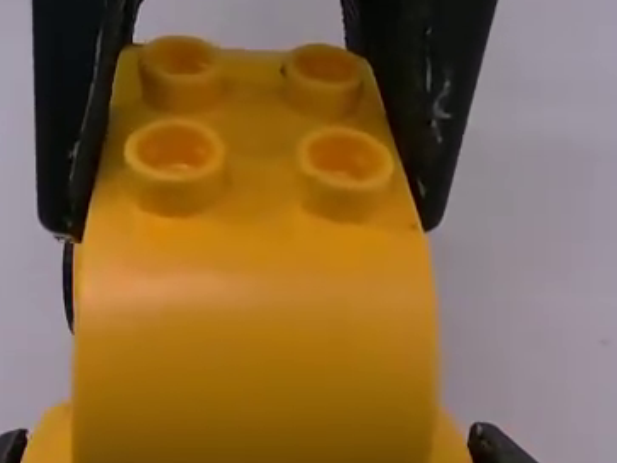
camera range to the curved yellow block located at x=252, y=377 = 60 mm
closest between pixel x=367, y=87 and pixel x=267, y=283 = pixel x=267, y=283
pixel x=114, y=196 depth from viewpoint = 66 mm
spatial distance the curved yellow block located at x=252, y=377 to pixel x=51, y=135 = 31 mm
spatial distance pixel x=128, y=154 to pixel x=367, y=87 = 34 mm
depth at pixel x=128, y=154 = 65 mm
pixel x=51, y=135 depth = 65 mm
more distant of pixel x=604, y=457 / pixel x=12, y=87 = pixel x=12, y=87
